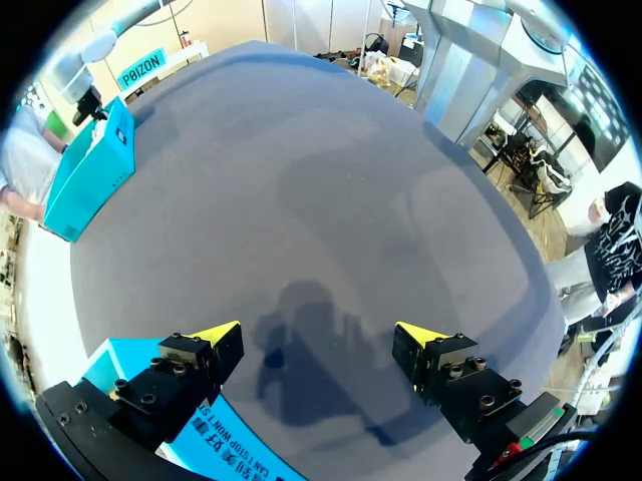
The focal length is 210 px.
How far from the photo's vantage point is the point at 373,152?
0.349 m

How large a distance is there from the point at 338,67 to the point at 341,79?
0.317ft

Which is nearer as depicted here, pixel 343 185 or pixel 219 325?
pixel 219 325

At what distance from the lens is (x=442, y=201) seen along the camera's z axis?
0.319 m

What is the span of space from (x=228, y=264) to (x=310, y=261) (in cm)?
11.6

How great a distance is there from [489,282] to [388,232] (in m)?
0.207

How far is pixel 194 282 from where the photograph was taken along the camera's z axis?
266 mm

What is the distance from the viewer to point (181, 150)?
0.354m

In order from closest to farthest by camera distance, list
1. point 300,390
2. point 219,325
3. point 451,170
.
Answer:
1. point 300,390
2. point 219,325
3. point 451,170

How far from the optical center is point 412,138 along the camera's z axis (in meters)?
0.370

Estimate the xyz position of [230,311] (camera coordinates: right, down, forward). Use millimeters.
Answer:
(-119, 88, 255)

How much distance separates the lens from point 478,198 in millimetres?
328

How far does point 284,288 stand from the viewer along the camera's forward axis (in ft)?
0.880

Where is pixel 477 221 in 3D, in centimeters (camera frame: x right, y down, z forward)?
(29.2, -4.3, 31.0)

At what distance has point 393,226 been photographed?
301mm

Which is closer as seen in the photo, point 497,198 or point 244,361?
point 244,361

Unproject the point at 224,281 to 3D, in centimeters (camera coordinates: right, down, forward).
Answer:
(-13.1, 4.9, 26.8)

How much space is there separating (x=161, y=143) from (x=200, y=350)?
543 mm

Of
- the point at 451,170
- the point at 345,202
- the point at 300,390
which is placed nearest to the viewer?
the point at 300,390

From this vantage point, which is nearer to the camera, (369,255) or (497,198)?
(369,255)

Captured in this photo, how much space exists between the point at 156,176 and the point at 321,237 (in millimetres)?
370

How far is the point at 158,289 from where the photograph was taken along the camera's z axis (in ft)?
0.850

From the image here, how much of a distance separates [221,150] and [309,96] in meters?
0.244
